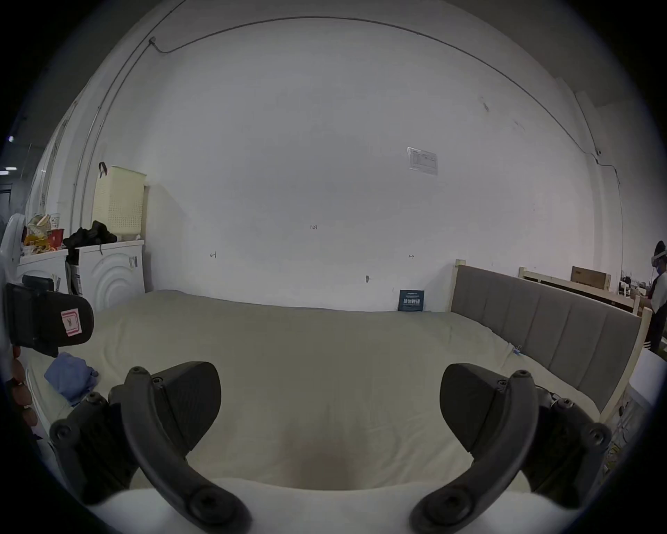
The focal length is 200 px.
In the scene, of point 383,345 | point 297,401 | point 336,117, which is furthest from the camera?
point 336,117

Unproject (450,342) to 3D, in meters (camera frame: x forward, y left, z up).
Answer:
(0.697, -0.489, -0.314)

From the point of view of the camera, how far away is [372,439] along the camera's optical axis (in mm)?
301

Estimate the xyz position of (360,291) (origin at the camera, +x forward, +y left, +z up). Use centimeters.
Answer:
(116.9, -15.8, -14.3)

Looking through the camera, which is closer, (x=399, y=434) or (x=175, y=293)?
(x=399, y=434)

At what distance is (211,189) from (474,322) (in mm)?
1716

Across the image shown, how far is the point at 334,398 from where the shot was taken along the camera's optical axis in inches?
16.73

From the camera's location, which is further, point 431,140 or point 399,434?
point 431,140

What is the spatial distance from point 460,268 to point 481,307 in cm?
32.1

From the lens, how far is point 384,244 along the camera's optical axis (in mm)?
1141

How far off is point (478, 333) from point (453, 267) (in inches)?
22.40

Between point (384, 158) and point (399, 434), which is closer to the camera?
point (399, 434)

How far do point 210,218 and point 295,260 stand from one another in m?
0.622

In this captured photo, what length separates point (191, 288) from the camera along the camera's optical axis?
111.9 cm

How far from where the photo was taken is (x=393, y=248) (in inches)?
45.10

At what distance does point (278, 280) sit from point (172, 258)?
0.817 meters

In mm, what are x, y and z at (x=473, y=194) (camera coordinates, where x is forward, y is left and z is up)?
(1113, -995, 521)

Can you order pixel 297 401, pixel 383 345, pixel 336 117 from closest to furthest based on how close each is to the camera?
pixel 297 401, pixel 383 345, pixel 336 117

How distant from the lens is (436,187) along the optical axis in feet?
3.622

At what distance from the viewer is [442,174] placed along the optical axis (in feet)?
3.586

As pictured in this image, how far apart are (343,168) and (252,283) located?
0.877 m

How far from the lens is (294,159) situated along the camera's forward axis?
1.049 m

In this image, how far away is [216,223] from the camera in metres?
1.076
